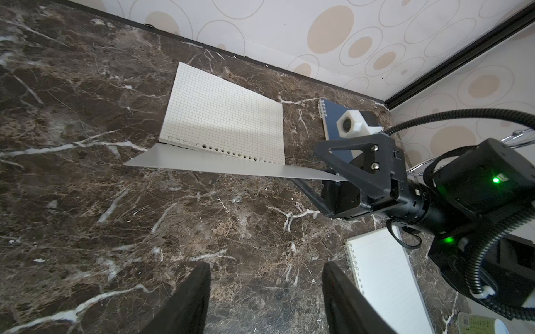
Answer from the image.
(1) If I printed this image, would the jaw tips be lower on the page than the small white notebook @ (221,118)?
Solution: Yes.
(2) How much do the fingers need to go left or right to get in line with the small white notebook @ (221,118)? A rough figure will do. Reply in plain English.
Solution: Centering the tool tip on the small white notebook @ (221,118) calls for a sideways translation of 8 cm to the left.
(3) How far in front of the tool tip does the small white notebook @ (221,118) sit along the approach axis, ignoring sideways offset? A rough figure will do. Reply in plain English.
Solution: Moving straight along its axis, the tool tip reaches the level of the small white notebook @ (221,118) after 26 cm.
